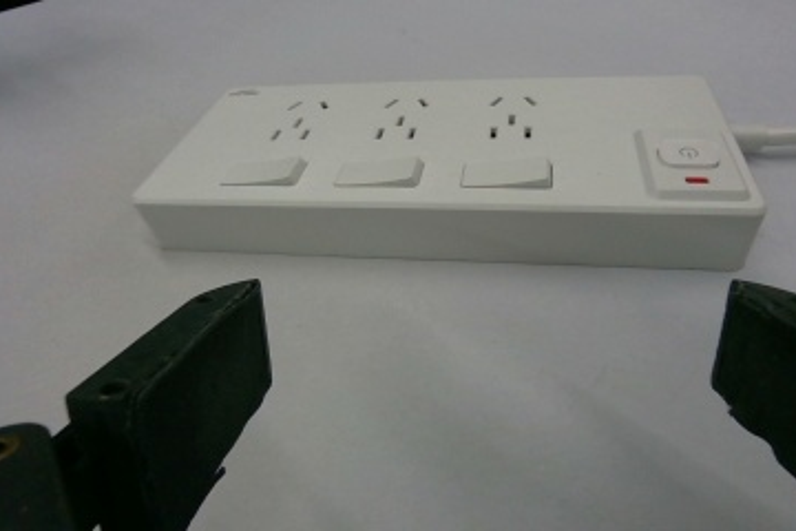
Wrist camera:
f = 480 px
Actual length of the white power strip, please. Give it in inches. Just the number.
8.3
